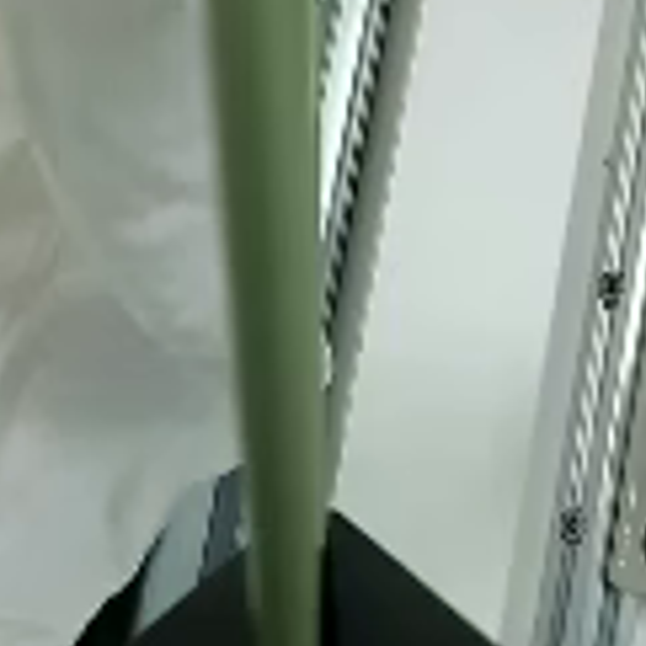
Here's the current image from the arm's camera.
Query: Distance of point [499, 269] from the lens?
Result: around 14.2 inches
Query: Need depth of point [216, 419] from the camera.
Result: around 12.2 inches
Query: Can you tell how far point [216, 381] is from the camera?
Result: around 12.3 inches
